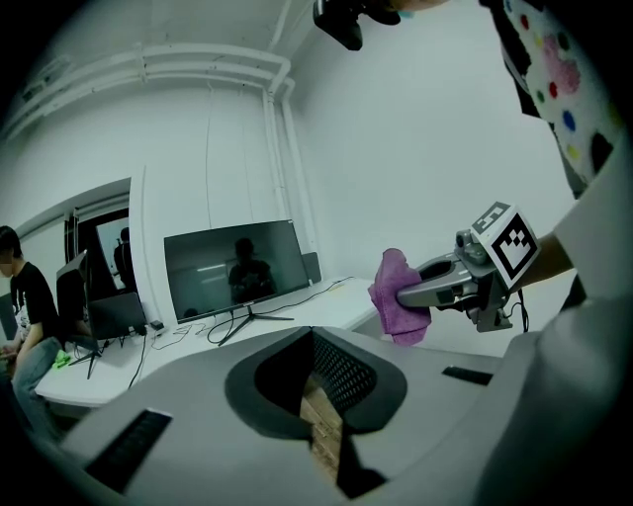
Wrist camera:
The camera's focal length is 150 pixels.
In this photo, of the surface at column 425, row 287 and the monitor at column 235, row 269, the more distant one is the monitor at column 235, row 269.
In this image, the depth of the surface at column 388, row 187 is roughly 847 millimetres.
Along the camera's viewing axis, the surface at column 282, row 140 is 1215 millimetres out.
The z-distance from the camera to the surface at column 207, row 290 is 537 millimetres.
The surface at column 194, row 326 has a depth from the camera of 661 millimetres.
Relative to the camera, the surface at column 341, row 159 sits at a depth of 1052 millimetres.
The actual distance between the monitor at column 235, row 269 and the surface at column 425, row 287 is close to 666 millimetres.
